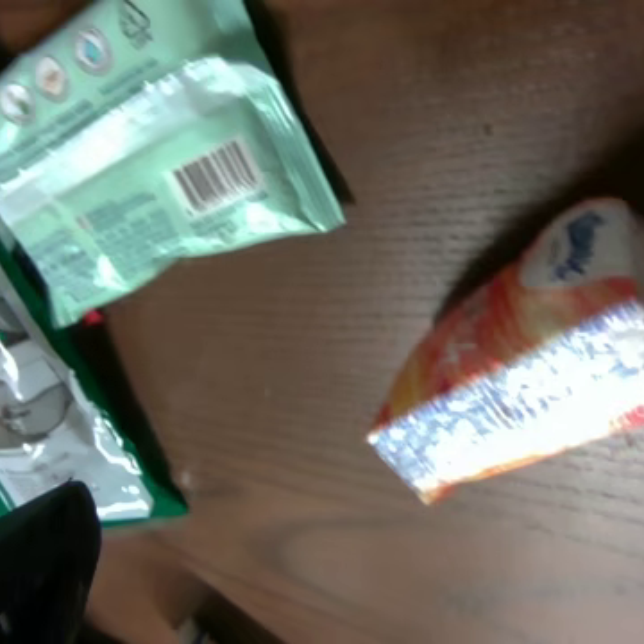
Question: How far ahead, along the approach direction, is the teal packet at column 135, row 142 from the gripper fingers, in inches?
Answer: approximately 3.9 in

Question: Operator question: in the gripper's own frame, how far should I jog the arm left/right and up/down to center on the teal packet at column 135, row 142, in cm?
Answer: 6.9 cm left, 4.8 cm up

